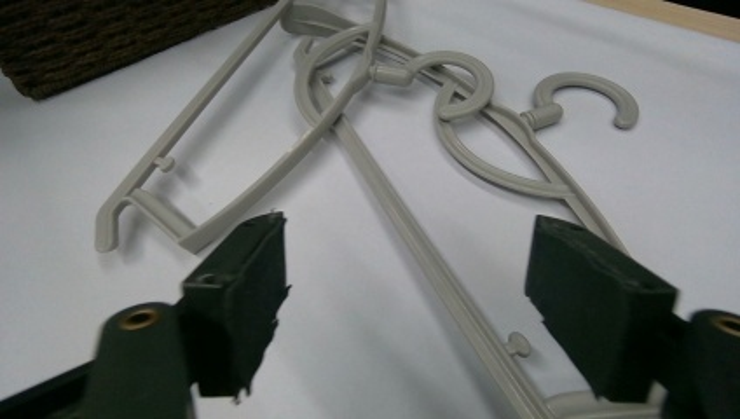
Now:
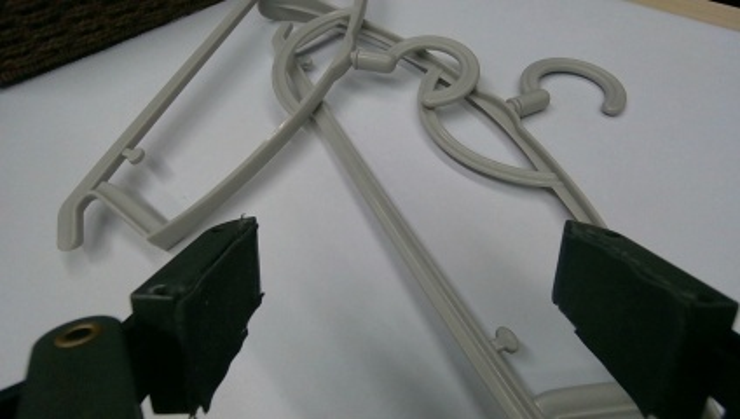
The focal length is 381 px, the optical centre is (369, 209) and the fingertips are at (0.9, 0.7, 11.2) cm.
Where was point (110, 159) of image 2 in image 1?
[143, 167]
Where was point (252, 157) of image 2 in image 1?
[275, 167]
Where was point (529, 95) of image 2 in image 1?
[543, 108]
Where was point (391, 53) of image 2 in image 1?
[408, 67]
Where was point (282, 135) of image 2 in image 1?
[305, 145]
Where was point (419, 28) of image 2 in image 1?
[436, 44]
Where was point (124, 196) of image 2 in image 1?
[156, 202]
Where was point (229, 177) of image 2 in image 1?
[254, 185]
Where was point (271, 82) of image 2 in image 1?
[293, 95]
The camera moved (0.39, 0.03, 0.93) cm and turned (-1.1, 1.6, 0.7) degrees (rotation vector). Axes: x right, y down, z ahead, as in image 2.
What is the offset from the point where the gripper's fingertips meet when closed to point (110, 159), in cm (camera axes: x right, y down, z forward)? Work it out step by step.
Match in image 1: (143, 167)
Lens distortion: small
Corrected for the turn = (143, 167) rotated by (1.1, -1.6, -0.7) degrees = (127, 162)
Disparity in x = 127 - 110 = 17 px
Pixels from centre = 127 - 369 = -242 px
Depth = (focal length × move right - pixels from centre × move ahead) / disparity = (381 × 0.39 - (-242) × 0.93) / 17 = (148.59 - (-225.06)) / 17 = 373.65 / 17 = 22.0 cm
Right of the camera = (x - centre x) × depth / focal length = (110 - 369) × 22.0 / 381 = -15.0 cm
Down from the camera = (y - centre y) × depth / focal length = (159 - 209) × 22.0 / 381 = -2.9 cm
Offset = (right, down, depth) - fingertips = (-15.0, -2.9, 22.0) - (0.9, 0.7, 11.2) = (-15.9, -3.6, 10.8) cm
If I closed now, would that point be between the fingertips? no
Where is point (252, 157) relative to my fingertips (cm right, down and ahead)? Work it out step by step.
Match in image 1: (275, 167)
Lens distortion: small
Corrected for the turn = (275, 167) rotated by (1.1, -1.6, -0.7) degrees = (263, 160)
Disparity in x = 263 - 252 = 11 px
Pixels from centre = 263 - 369 = -106 px
Depth = (focal length × move right - pixels from centre × move ahead) / disparity = (381 × 0.39 - (-106) × 0.93) / 11 = (148.59 - (-98.58)) / 11 = 247.17 / 11 = 22.5 cm
Right of the camera = (x - centre x) × depth / focal length = (252 - 369) × 22.5 / 381 = -6.9 cm
Down from the camera = (y - centre y) × depth / focal length = (157 - 209) × 22.5 / 381 = -3.1 cm
Offset = (right, down, depth) - fingertips = (-6.9, -3.1, 22.5) - (0.9, 0.7, 11.2) = (-7.8, -3.8, 11.3) cm
If I closed now, would that point be between the fingertips? no
